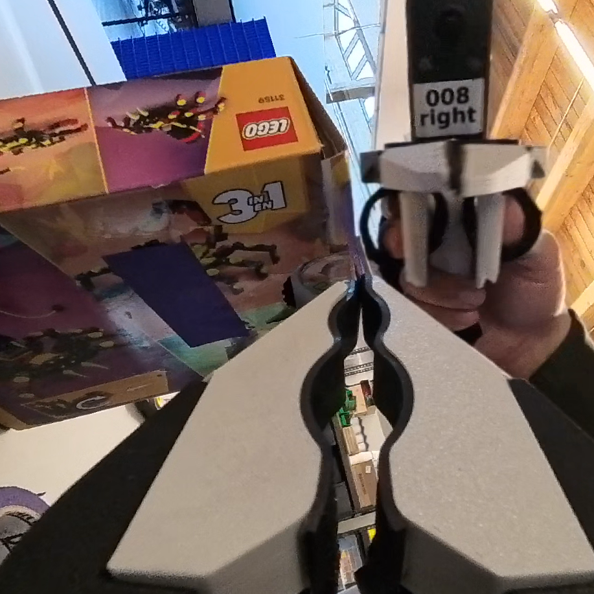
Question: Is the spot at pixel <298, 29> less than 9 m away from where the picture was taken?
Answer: Yes.

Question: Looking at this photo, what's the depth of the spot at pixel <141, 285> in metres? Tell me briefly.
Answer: Depth: 0.188 m.

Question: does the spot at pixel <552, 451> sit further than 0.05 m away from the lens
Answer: Yes.

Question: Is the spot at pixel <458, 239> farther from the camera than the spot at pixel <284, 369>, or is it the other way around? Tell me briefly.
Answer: Looks like the spot at pixel <458, 239>.

